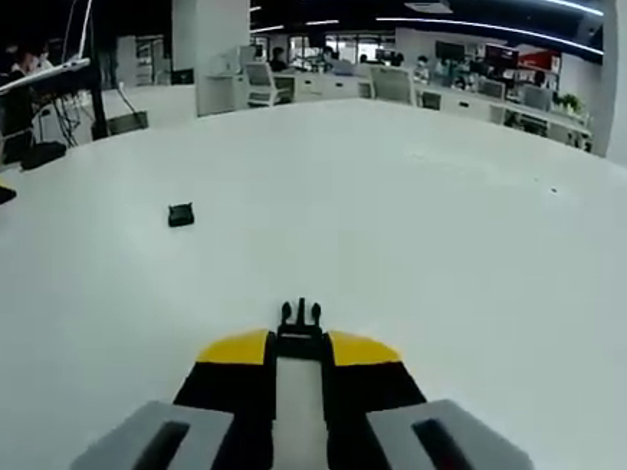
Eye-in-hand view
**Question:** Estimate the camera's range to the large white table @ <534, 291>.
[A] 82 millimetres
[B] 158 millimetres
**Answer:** B

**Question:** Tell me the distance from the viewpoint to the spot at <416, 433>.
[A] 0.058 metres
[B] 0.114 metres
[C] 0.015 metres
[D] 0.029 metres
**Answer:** A

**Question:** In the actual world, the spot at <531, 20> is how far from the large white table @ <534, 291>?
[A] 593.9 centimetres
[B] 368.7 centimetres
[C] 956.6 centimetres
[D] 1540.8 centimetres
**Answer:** A

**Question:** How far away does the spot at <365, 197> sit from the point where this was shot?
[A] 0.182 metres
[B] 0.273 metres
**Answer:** B

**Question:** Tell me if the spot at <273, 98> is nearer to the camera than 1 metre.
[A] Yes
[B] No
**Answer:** B

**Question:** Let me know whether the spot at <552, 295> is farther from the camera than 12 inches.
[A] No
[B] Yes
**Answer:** A

